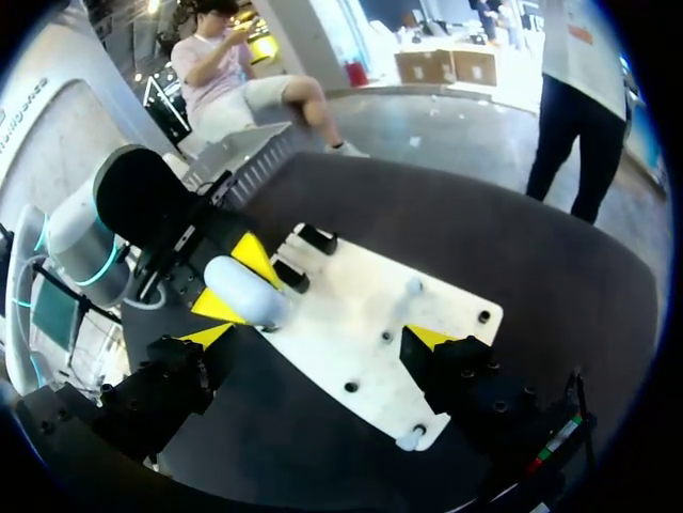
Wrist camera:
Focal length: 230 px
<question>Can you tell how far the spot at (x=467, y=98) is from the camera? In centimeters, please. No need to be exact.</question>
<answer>175 centimeters</answer>
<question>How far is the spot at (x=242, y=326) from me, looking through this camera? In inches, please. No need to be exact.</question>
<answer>11 inches</answer>
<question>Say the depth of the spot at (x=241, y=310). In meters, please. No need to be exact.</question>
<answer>0.11 meters</answer>
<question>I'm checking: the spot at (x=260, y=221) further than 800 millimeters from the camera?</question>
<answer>No</answer>
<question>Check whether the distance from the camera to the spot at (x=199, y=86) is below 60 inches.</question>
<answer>Yes</answer>
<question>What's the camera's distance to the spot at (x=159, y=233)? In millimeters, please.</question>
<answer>152 millimeters</answer>
